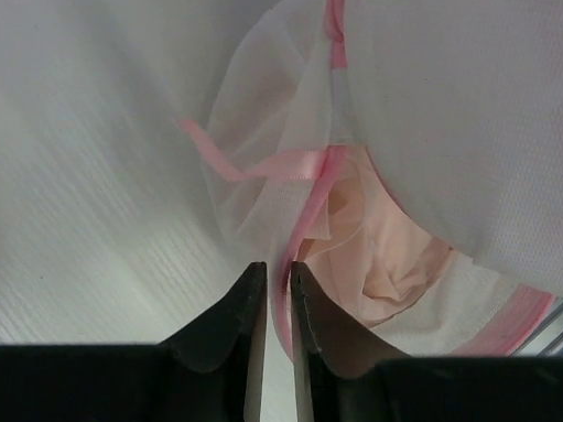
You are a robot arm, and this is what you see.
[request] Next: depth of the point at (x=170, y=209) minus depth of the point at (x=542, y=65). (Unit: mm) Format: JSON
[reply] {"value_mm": 133}
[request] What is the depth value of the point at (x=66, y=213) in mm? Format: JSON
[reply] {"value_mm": 207}
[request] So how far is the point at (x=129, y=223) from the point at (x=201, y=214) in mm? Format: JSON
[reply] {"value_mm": 38}
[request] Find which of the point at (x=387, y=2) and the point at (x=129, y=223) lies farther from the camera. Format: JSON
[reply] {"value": "point at (x=129, y=223)"}
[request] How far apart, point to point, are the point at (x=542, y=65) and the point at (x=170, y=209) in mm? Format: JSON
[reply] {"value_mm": 180}
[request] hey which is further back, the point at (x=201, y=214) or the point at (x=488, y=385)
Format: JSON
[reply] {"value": "point at (x=201, y=214)"}
